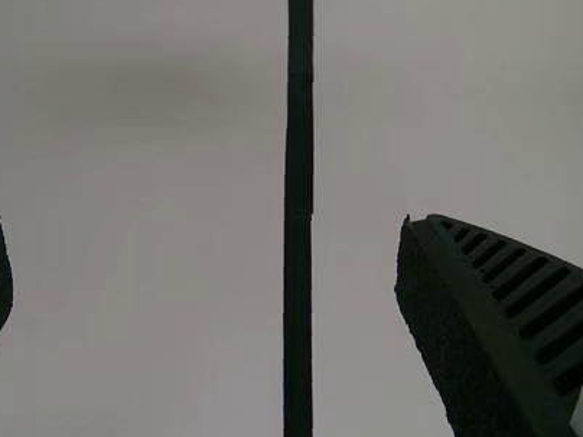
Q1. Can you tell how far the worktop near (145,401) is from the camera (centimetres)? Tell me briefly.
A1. The distance between the lens and the worktop near (145,401) is 34.8 cm.

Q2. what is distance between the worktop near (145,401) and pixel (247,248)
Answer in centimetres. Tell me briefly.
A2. Between the worktop near (145,401) and pixel (247,248), the distance is 11.5 cm.

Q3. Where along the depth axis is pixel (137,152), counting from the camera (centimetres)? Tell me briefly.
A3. The z-distance from the camera to pixel (137,152) is 38.4 cm.

